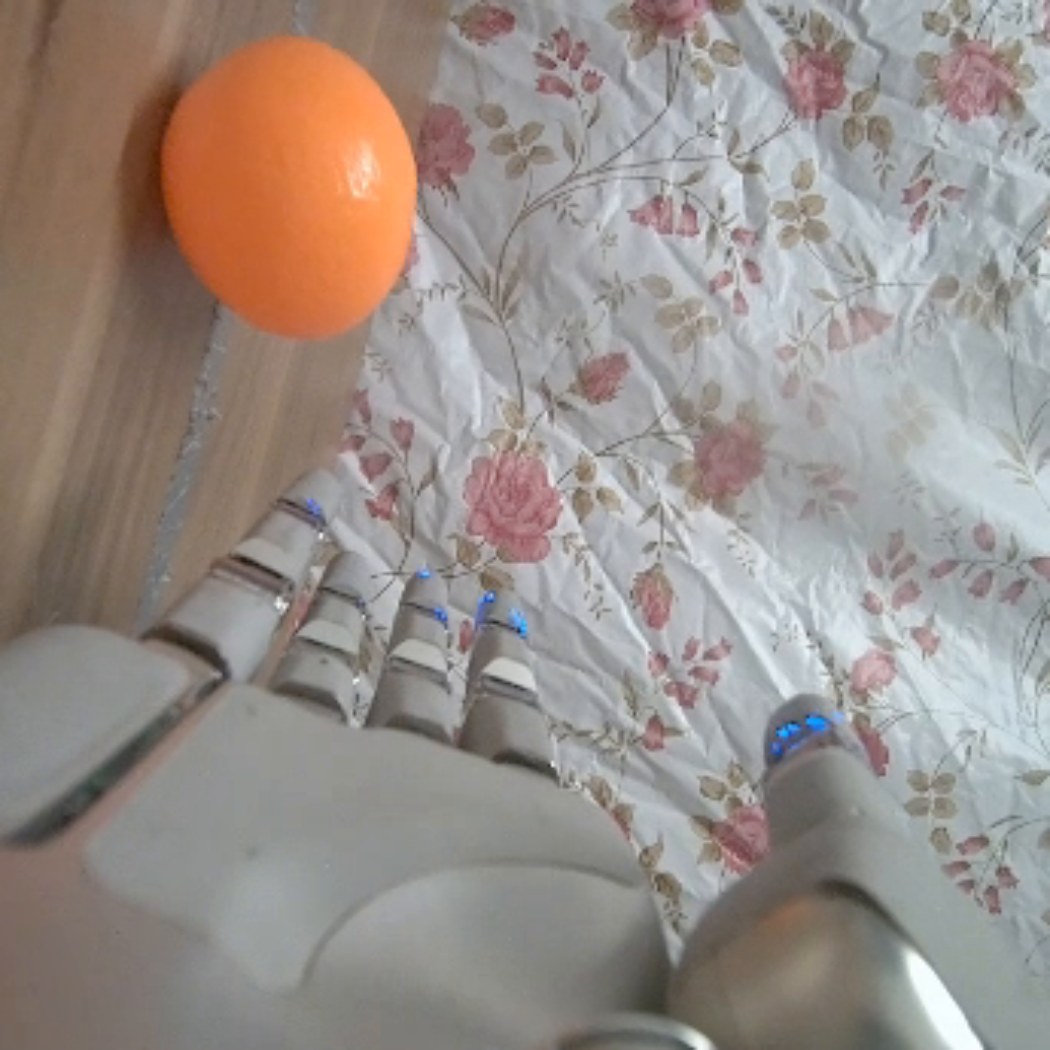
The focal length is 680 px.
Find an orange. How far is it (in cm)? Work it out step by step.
Location: (284, 150)
Edges: (187, 260), (397, 120)
Size in the image = √((397 - 187)² + (260 - 120)²) = 252 px
Physical size ≈ 7.1 cm
Distance from the camera = focal length · physical size / size in the image = 680 · 7.1 / 252 = 19.2 cm
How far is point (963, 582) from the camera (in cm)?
54.4
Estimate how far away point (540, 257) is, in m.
0.53
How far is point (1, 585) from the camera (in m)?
0.17
